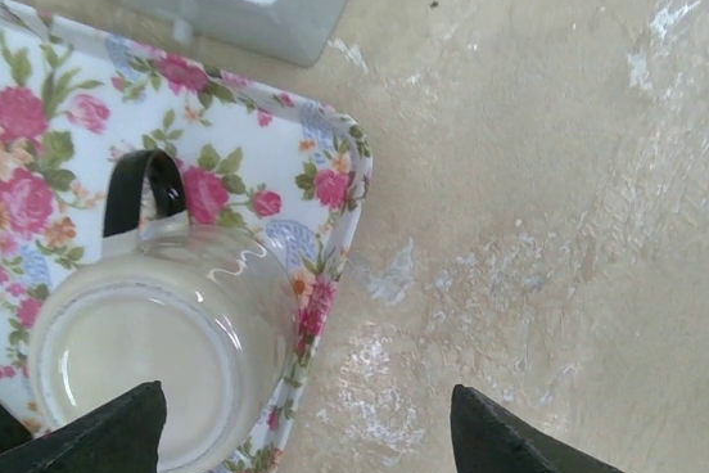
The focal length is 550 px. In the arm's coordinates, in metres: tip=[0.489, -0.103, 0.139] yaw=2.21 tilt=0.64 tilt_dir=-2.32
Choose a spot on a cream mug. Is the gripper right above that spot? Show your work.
Cream mug: pixel (175, 312)
Spot straight below the gripper: (352, 305)
Gap right in the image ~ -0.048 m
Gap up in the image ~ 0.016 m
Image right, in the arm's axes = (cos(yaw), sin(yaw)) = (cos(2.21), sin(2.21)) = (-0.597, 0.803)
Image up, in the arm's axes = (-sin(yaw), cos(yaw)) = (-0.803, -0.597)
Move = gap right * image right + gap up * image up = -0.048 * (-0.597, 0.803) + 0.016 * (-0.803, -0.597) = (0.016, -0.048) m
Target = tip + move = (0.489, -0.103) + (0.016, -0.048) = (0.505, -0.151) m
Distance to move = sqrt(0.016**2 + (-0.048)**2) = 0.051 m
Lined up (within 0.02 m)? 0.051 >= 0.02, so no
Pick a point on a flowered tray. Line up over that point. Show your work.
Flowered tray: pixel (31, 94)
Spot straight below the gripper: (352, 305)
Gap right in the image ~ -0.149 m
Gap up in the image ~ 0.097 m
Image right, in the arm's axes = (cos(yaw), sin(yaw)) = (cos(2.21), sin(2.21)) = (-0.597, 0.803)
Image up, in the arm's axes = (-sin(yaw), cos(yaw)) = (-0.803, -0.597)
Move = gap right * image right + gap up * image up = -0.149 * (-0.597, 0.803) + 0.097 * (-0.803, -0.597) = (0.011, -0.178) m
Target = tip + move = (0.489, -0.103) + (0.011, -0.178) = (0.500, -0.281) m
Distance to move = sqrt(0.011**2 + (-0.178)**2) = 0.178 m
Already lined up (within 0.02 m)? 0.178 >= 0.02, so no
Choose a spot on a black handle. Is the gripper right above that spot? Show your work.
Black handle: pixel (145, 165)
Spot straight below the gripper: (352, 305)
Gap right in the image ~ -0.071 m
Gap up in the image ~ 0.063 m
Image right, in the arm's axes = (cos(yaw), sin(yaw)) = (cos(2.21), sin(2.21)) = (-0.597, 0.803)
Image up, in the arm's axes = (-sin(yaw), cos(yaw)) = (-0.803, -0.597)
Move = gap right * image right + gap up * image up = -0.071 * (-0.597, 0.803) + 0.063 * (-0.803, -0.597) = (-0.008, -0.095) m
Target = tip + move = (0.489, -0.103) + (-0.008, -0.095) = (0.481, -0.198) m
Distance to move = sqrt((-0.008)**2 + (-0.095)**2) = 0.095 m
Lined up (within 0.02 m)? 0.095 >= 0.02, so no
